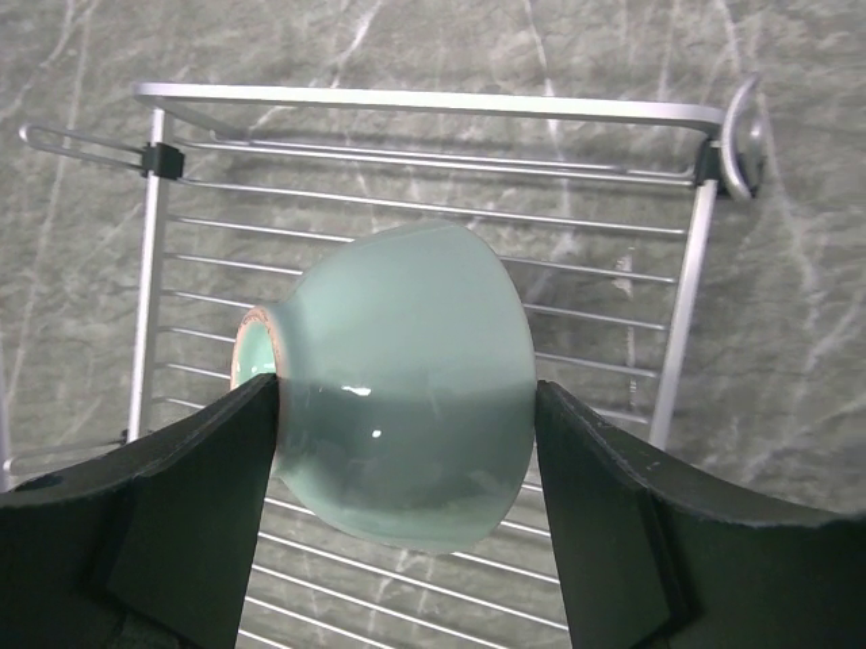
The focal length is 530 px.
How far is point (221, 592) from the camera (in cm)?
10.7
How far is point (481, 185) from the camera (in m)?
0.32
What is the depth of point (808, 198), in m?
0.28
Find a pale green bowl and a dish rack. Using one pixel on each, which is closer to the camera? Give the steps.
Pale green bowl: pixel (398, 345), depth ≈ 13.5 cm
Dish rack: pixel (725, 158), depth ≈ 18.2 cm
Depths: 13.5 < 18.2
Answer: pale green bowl
